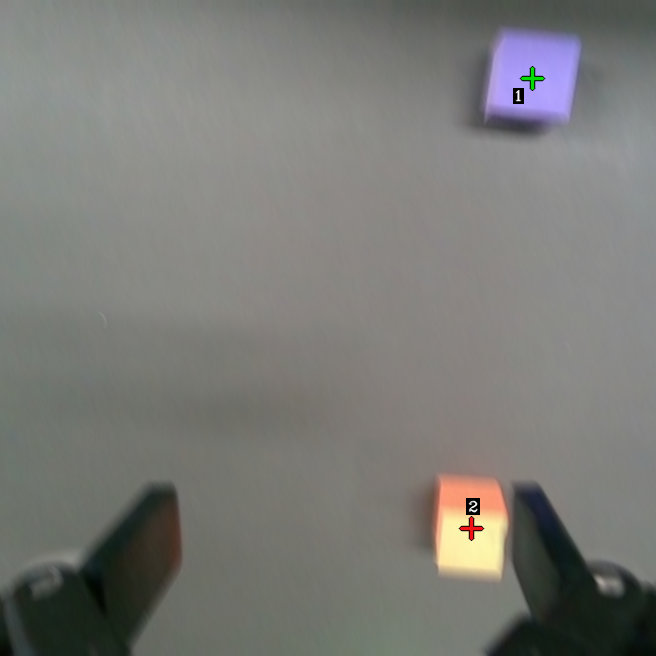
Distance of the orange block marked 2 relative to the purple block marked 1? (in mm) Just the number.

401

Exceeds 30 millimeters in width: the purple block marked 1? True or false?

true

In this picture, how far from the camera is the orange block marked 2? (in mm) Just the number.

533

